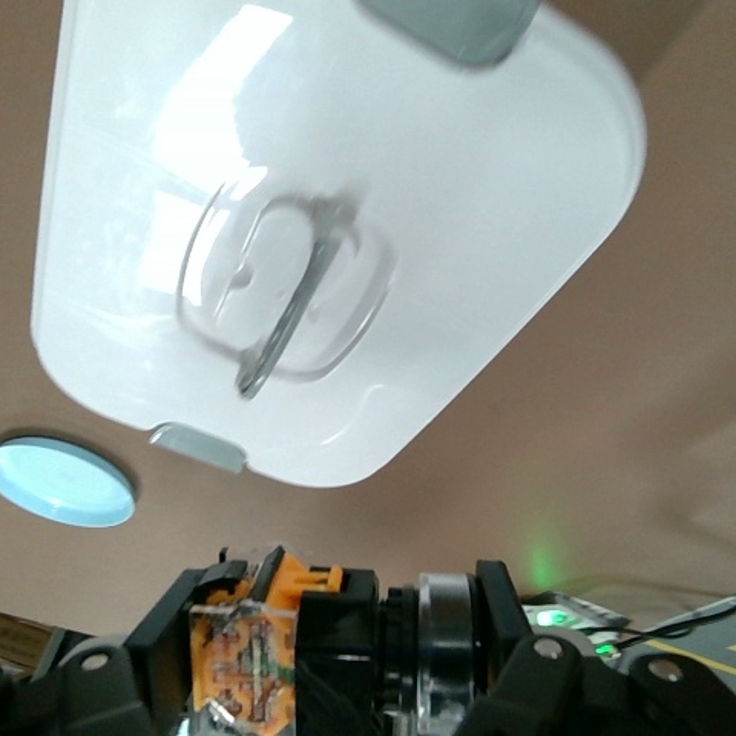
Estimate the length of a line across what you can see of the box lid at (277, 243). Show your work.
True size: about 27.3 cm
Edge pixels: (37, 243), (601, 243)
Size in pixels = 601 - 37 = 564 px
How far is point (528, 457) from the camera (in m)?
0.638
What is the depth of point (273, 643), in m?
0.129
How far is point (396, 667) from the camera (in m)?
0.129
